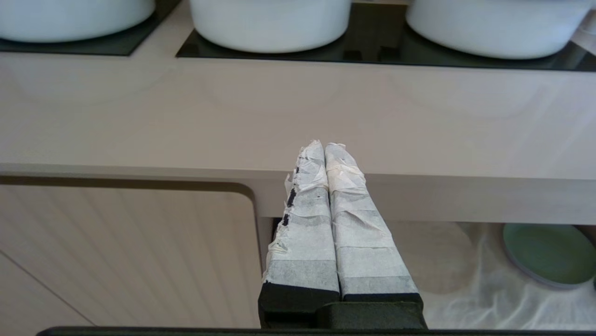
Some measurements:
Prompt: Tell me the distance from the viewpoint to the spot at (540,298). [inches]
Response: 26

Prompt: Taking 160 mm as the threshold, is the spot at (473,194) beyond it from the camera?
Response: yes

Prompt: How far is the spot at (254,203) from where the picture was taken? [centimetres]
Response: 37

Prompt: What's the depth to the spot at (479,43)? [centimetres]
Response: 53

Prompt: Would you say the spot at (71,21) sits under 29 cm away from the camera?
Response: no

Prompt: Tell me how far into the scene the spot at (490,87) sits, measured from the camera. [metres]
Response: 0.48

